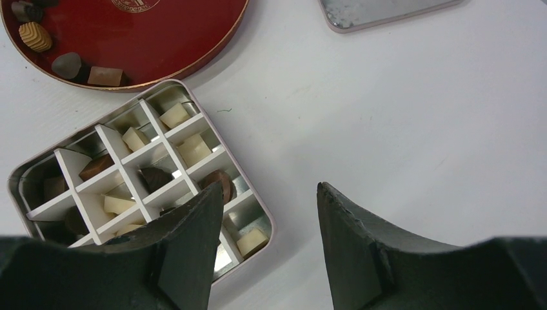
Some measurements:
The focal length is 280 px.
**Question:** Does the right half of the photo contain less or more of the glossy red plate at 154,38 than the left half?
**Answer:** less

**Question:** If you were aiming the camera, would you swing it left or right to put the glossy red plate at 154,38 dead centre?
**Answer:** left

